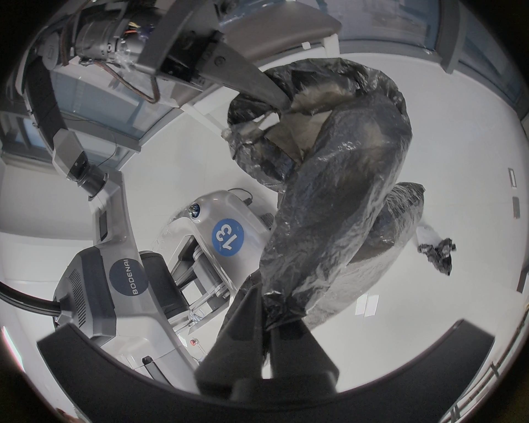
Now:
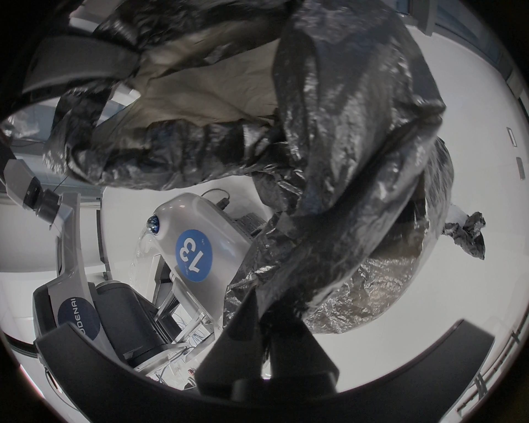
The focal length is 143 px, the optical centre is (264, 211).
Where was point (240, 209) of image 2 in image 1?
[260, 208]
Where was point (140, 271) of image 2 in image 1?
[164, 248]
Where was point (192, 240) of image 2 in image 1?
[228, 226]
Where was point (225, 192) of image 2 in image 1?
[248, 193]
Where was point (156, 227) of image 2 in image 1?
[196, 213]
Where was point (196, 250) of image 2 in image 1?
[231, 233]
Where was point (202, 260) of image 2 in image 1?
[235, 241]
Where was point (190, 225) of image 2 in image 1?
[228, 215]
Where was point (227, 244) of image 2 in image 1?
[255, 232]
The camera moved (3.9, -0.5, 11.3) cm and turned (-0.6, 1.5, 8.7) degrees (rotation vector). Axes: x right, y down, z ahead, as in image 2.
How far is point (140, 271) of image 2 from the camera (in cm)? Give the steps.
Match in image 1: (164, 248)
Lens distortion: too large to triangulate
Depth by eye ≈ 37.8 cm
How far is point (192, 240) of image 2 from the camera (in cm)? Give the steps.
Match in image 1: (228, 226)
Lens distortion: too large to triangulate
Depth by eye ≈ 24.3 cm
